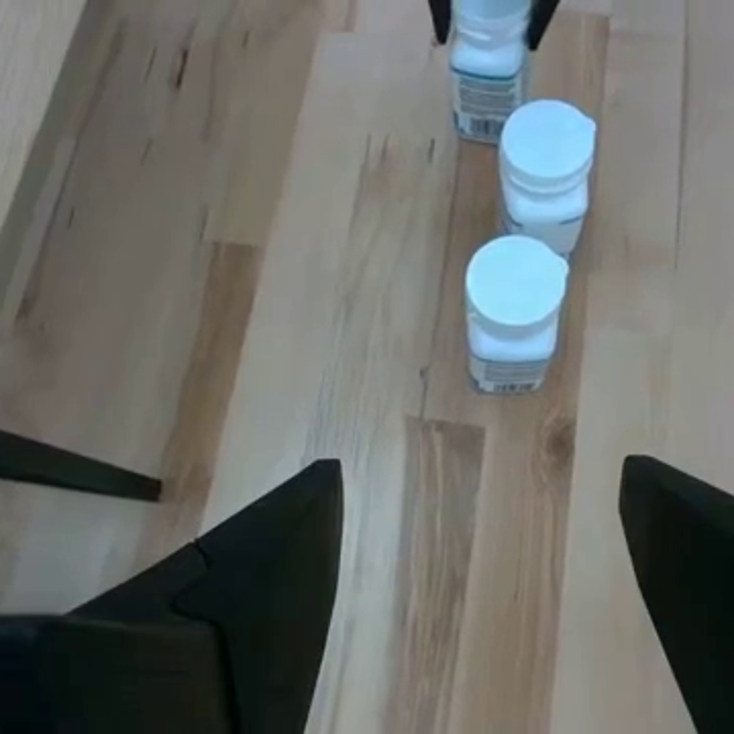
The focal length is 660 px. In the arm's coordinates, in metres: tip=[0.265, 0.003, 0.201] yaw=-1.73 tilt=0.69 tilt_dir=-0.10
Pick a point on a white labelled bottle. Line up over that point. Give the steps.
White labelled bottle: at (488, 41)
Spot straight below the gripper: (466, 564)
Error right in the image ≈ 0.013 m
Error up in the image ≈ 0.232 m
Image right, in the arm's axes = (cos(yaw), sin(yaw)) = (cos(-1.73), sin(-1.73)) = (-0.159, -0.987)
Image up, in the arm's axes = (-sin(yaw), cos(yaw)) = (0.987, -0.159)
Move = error right * image right + error up * image up = 0.013 * (-0.159, -0.987) + 0.232 * (0.987, -0.159) = (0.227, -0.050) m
Target = tip + move = (0.265, 0.003) + (0.227, -0.050) = (0.492, -0.047) m
Distance to move = sqrt(0.227^2 + (-0.050)^2) = 0.232 m
Lined up before moving (within 0.02 m)? 0.232 >= 0.02, so no
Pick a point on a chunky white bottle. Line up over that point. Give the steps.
Chunky white bottle: at (516, 282)
Spot straight below the gripper: (466, 564)
Error right in the image ≈ 0.020 m
Error up in the image ≈ 0.098 m
Image right, in the arm's axes = (cos(yaw), sin(yaw)) = (cos(-1.73), sin(-1.73)) = (-0.159, -0.987)
Image up, in the arm's axes = (-sin(yaw), cos(yaw)) = (0.987, -0.159)
Move = error right * image right + error up * image up = 0.020 * (-0.159, -0.987) + 0.098 * (0.987, -0.159) = (0.094, -0.035) m
Target = tip + move = (0.265, 0.003) + (0.094, -0.035) = (0.359, -0.032) m
Distance to move = sqrt(0.094^2 + (-0.035)^2) = 0.100 m
Lined up before moving (within 0.02 m)? 0.100 >= 0.02, so no
